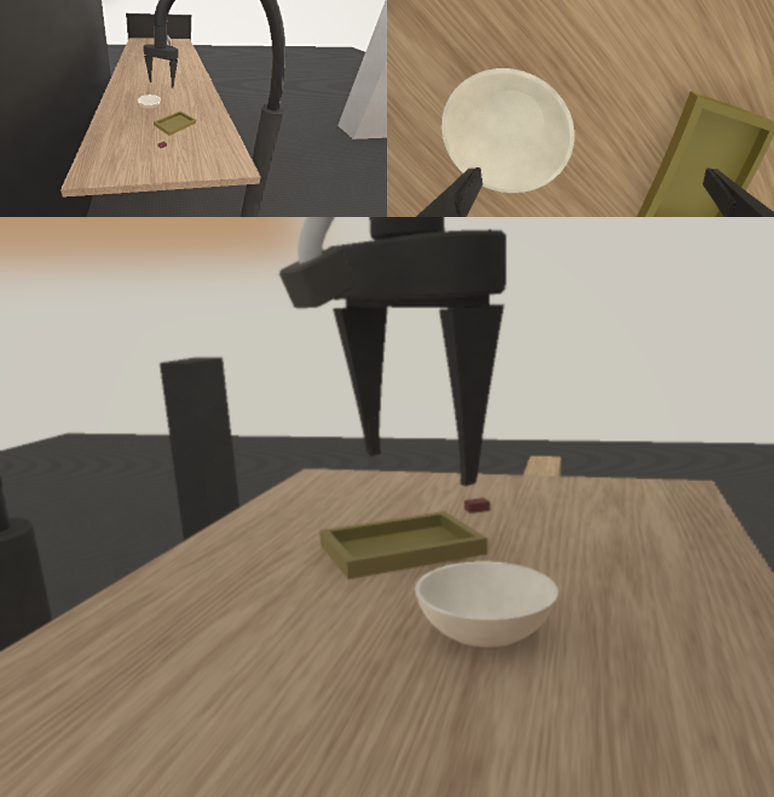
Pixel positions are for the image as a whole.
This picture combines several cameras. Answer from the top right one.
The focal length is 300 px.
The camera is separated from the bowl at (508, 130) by 236 mm.
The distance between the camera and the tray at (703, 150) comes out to 251 mm.
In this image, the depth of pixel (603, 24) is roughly 217 mm.
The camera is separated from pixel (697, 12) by 215 mm.
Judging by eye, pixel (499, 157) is 237 mm from the camera.
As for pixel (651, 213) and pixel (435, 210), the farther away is pixel (651, 213).
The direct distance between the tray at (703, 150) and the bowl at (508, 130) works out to 168 mm.
